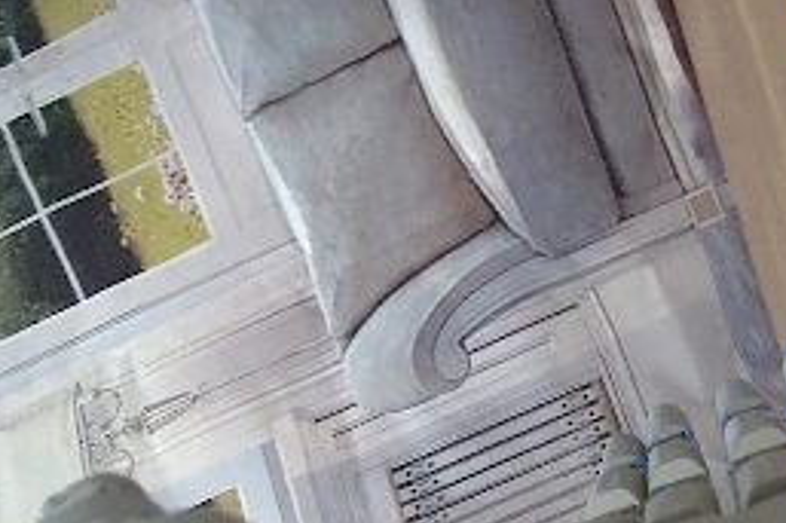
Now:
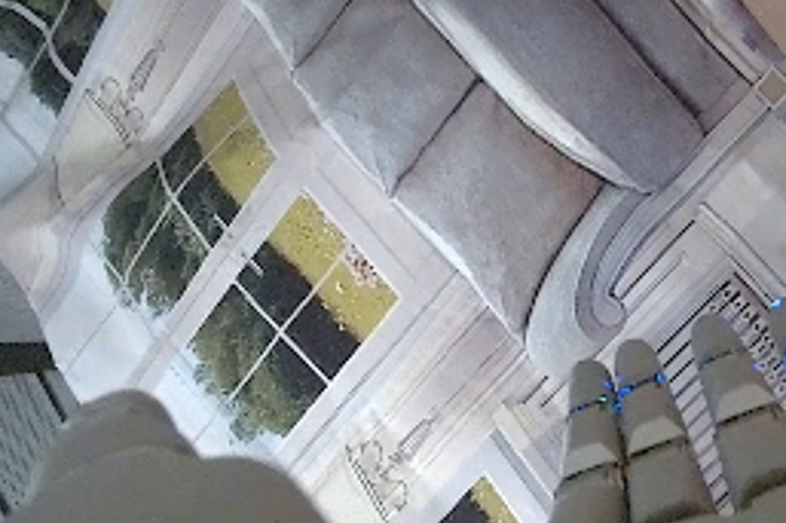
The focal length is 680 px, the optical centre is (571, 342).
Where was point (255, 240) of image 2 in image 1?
[52, 89]
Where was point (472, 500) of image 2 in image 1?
[211, 511]
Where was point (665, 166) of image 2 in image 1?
[568, 233]
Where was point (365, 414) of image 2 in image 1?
[116, 355]
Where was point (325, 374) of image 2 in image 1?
[82, 288]
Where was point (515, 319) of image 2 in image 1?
[342, 324]
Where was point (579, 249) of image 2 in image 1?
[444, 278]
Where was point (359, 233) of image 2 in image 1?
[189, 144]
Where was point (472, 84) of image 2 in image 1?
[390, 42]
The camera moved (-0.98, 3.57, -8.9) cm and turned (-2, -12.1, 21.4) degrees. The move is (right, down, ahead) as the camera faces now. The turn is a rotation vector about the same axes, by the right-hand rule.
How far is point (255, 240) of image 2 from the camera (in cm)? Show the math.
Same point in image 1: (52, 89)
Lens distortion: small, but non-square pixels can throw off triangulation
Depth by eye ≈ 74.8 cm
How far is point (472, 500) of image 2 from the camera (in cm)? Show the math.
Same point in image 1: (211, 511)
Lens distortion: small, but non-square pixels can throw off triangulation
Depth by eye ≈ 69.6 cm
